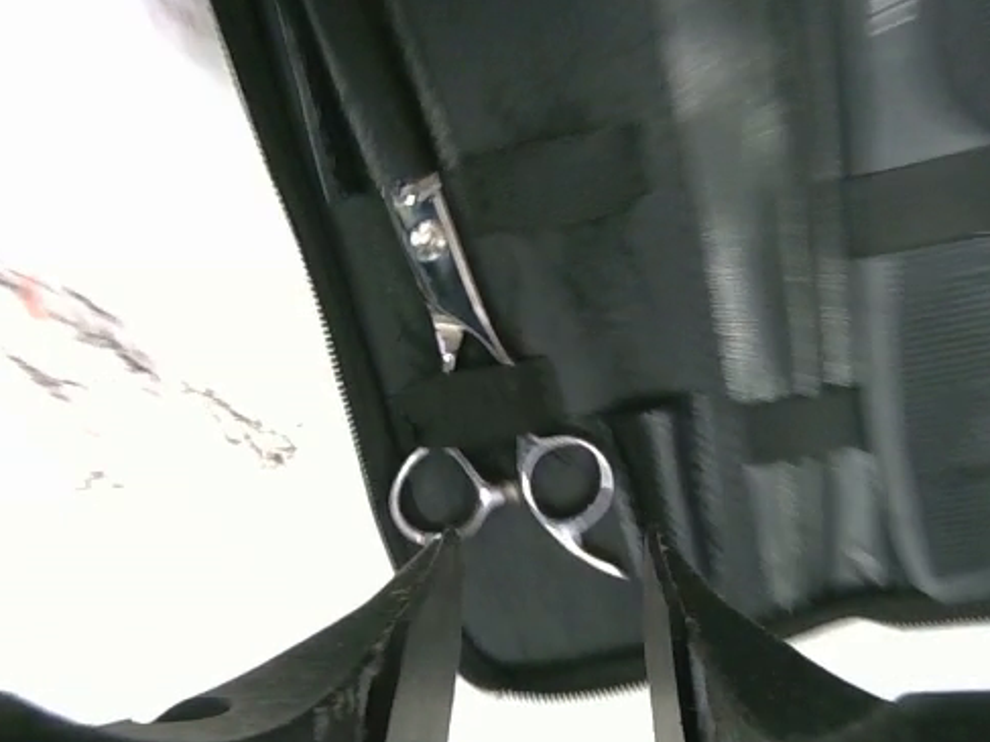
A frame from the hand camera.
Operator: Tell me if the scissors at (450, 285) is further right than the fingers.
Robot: nope
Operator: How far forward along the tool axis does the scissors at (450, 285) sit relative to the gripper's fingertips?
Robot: 68 millimetres
